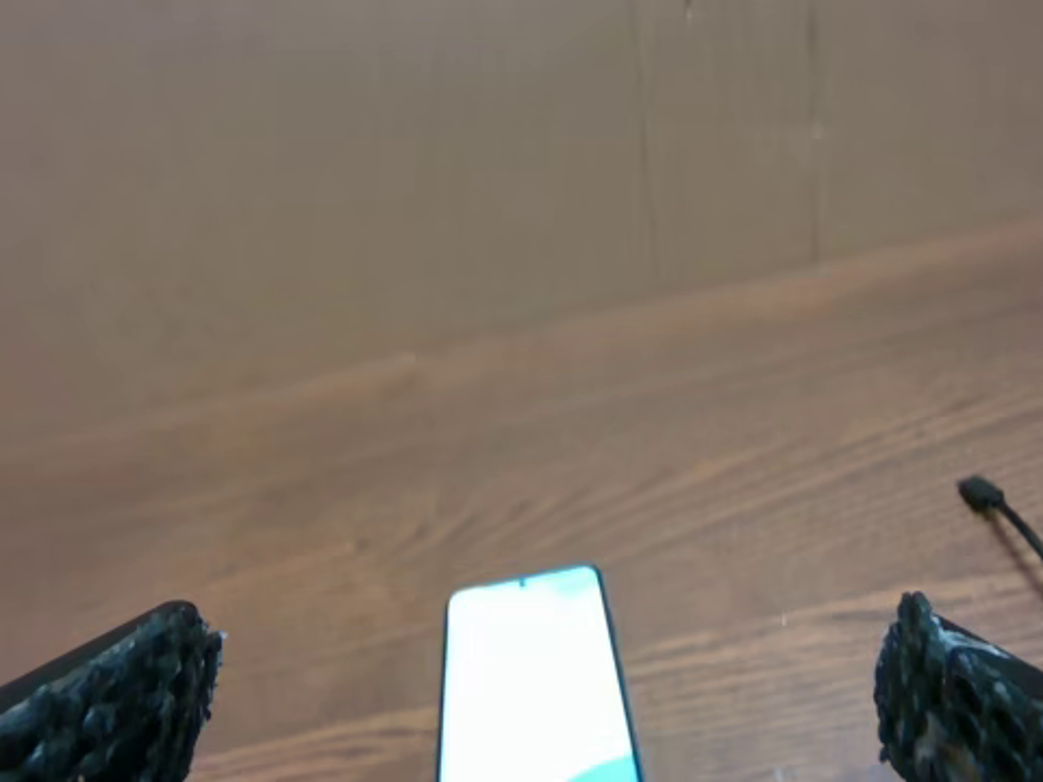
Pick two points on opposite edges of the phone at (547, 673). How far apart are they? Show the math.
Actual size ≈ 7.5 cm
Endpoints: (444, 673), (620, 673)
Apparent size = 620 − 444 = 176 px
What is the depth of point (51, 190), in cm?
53.1
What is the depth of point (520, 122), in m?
0.556
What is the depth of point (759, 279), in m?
0.622
